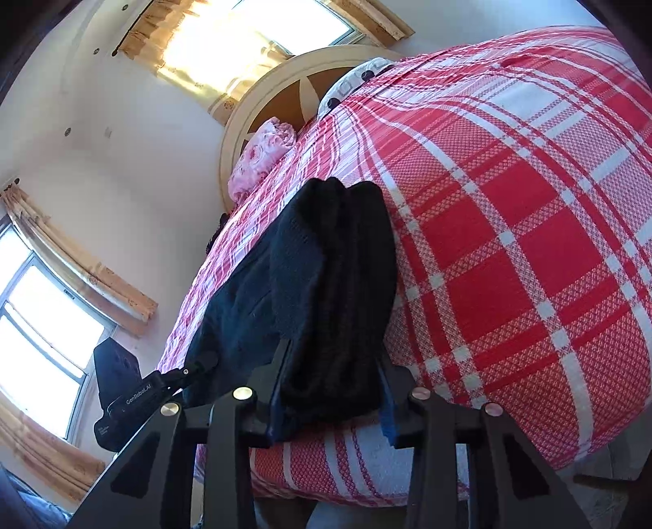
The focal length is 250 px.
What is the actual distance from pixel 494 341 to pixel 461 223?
0.063 meters

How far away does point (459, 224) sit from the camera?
0.115m

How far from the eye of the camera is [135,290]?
1.416 m

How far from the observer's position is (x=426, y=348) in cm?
10.5

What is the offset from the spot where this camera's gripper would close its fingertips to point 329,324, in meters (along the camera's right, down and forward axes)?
(-0.001, -0.017, -0.022)

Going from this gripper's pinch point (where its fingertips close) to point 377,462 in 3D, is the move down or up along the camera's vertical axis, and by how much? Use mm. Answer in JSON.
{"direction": "down", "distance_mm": 50}

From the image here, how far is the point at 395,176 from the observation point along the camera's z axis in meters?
0.167

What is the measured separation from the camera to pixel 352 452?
0.351ft

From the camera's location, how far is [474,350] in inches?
3.47

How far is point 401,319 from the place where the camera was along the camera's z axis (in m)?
0.121

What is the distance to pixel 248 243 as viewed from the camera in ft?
1.796

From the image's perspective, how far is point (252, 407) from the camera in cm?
7.2

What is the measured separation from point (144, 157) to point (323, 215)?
8.180ft

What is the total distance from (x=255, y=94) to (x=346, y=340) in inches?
76.31

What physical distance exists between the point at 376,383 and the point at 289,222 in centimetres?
9.2

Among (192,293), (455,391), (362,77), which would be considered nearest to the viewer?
(455,391)

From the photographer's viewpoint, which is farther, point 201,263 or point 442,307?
point 201,263

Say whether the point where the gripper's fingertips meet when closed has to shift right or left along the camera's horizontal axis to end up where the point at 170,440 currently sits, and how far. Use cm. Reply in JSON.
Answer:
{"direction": "left", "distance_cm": 4.6}

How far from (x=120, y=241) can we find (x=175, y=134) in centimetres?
100.5

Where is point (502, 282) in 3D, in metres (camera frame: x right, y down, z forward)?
(0.075, 0.001, 0.090)

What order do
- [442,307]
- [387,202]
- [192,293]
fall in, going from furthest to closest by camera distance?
[192,293] → [387,202] → [442,307]

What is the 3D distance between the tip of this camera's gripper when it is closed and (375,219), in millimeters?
76

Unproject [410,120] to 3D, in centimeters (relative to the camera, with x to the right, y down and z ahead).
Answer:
(8.5, -16.6, 21.3)

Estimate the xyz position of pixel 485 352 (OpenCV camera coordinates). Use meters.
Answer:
(0.064, 0.029, 0.085)

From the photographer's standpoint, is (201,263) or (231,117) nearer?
(231,117)

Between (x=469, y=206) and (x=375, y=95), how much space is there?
77.5cm

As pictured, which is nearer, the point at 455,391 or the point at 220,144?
the point at 455,391
